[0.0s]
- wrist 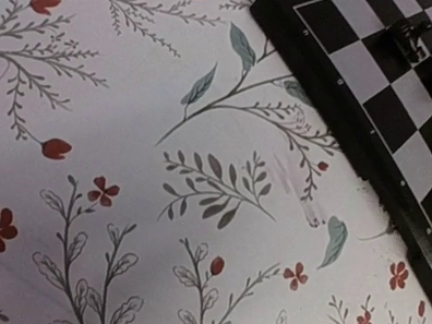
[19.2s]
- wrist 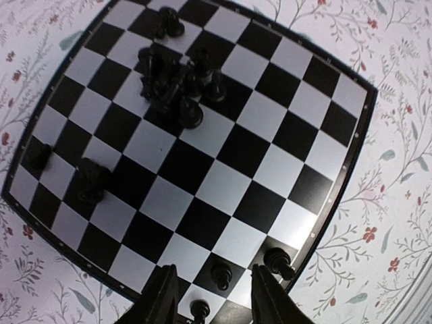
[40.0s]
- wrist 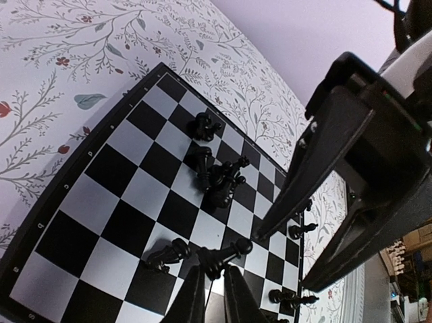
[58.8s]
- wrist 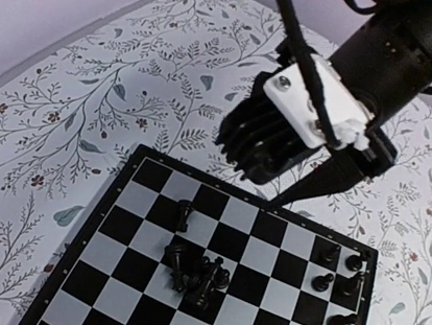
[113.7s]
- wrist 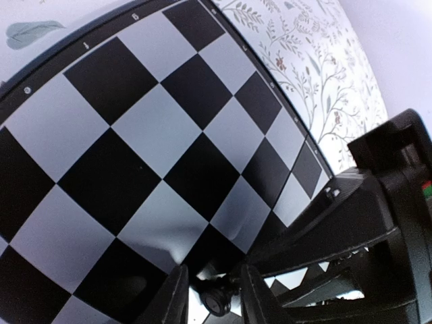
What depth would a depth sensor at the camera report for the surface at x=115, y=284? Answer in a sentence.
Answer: In camera coordinates, the surface at x=115, y=284 has a depth of 79 millimetres.
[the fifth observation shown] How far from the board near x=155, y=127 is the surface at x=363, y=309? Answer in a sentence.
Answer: The Euclidean distance from the surface at x=363, y=309 to the board near x=155, y=127 measures 120 millimetres.
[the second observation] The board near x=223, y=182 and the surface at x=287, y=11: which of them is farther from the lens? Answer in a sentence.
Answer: Of the two, the board near x=223, y=182 and the surface at x=287, y=11, the farther is the surface at x=287, y=11.
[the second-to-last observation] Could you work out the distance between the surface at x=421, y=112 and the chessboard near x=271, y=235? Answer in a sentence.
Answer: As the crow flies, the surface at x=421, y=112 to the chessboard near x=271, y=235 is 404 millimetres.
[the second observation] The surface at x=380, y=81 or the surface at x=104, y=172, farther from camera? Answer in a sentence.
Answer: Between the surface at x=380, y=81 and the surface at x=104, y=172, the one lying at greater depth is the surface at x=380, y=81.
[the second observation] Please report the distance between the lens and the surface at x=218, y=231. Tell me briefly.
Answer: The surface at x=218, y=231 sits 167 millimetres from the camera.
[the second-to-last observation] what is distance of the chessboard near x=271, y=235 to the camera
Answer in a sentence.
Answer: In camera coordinates, the chessboard near x=271, y=235 has a depth of 338 millimetres.
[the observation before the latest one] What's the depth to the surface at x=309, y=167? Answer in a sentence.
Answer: The z-distance from the camera to the surface at x=309, y=167 is 419 millimetres.
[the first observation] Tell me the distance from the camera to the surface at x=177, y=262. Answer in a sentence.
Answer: Relative to the camera, the surface at x=177, y=262 sits at a depth of 147 millimetres.
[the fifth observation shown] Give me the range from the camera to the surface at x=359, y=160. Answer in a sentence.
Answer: By my estimate, the surface at x=359, y=160 is 97 millimetres from the camera.
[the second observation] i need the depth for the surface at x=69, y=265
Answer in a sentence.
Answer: The estimated depth of the surface at x=69, y=265 from the camera is 176 millimetres.
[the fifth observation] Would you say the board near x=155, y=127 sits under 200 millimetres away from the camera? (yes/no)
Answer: yes
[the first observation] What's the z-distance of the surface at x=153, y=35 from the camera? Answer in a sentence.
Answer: The camera is separated from the surface at x=153, y=35 by 171 millimetres.
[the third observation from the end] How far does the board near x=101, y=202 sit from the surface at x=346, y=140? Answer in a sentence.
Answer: The surface at x=346, y=140 and the board near x=101, y=202 sit about 148 millimetres from each other.
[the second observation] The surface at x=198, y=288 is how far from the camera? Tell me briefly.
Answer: The depth at the surface at x=198, y=288 is 163 millimetres.
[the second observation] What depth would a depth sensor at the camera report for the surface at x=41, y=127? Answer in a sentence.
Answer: The distance from the camera to the surface at x=41, y=127 is 169 millimetres.
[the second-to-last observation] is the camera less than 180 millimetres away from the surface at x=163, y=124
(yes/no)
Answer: no
